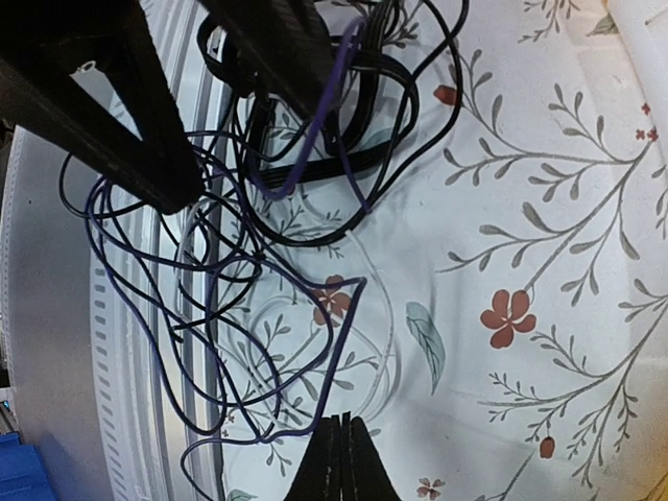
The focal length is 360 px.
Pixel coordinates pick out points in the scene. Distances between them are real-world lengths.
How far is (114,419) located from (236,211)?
7.26 inches

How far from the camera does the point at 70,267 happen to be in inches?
9.15

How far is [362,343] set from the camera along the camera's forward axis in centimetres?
12.3

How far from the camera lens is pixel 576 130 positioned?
9.4 cm

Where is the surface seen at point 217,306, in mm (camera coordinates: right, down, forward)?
(-54, 26, 155)

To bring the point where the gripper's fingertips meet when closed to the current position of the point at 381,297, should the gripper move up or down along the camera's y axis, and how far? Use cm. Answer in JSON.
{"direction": "up", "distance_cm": 3.5}

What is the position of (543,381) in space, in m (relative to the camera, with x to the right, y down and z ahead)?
(0.066, 0.042, 0.094)

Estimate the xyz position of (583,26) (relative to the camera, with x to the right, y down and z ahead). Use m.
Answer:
(0.091, -0.081, 0.090)

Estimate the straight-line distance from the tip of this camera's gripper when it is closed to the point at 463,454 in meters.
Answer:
0.048

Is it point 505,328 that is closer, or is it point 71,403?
point 505,328

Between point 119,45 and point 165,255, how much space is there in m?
0.114

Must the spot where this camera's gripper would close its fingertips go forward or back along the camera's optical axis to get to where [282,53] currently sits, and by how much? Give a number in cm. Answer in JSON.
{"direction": "back", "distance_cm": 4.0}

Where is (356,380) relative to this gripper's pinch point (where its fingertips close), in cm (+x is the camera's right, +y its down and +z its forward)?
(0.6, -0.4, 3.0)

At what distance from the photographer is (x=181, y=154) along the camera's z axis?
0.086 metres

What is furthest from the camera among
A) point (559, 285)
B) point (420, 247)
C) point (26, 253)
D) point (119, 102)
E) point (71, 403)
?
point (26, 253)

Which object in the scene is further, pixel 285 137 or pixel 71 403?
pixel 71 403

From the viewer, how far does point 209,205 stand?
0.527ft

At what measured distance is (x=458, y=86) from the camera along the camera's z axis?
11.2cm

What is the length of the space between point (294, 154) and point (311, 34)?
0.265 feet

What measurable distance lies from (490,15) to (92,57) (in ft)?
0.458

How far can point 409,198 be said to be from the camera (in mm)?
119

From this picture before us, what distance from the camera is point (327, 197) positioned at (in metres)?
0.132

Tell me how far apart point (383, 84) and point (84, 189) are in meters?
0.238

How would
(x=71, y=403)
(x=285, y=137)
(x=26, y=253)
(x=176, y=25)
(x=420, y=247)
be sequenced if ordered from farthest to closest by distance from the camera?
(x=26, y=253), (x=71, y=403), (x=176, y=25), (x=285, y=137), (x=420, y=247)

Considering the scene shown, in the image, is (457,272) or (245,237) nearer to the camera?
(457,272)

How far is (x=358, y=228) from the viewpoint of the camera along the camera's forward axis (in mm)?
126

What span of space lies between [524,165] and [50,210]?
0.373 metres
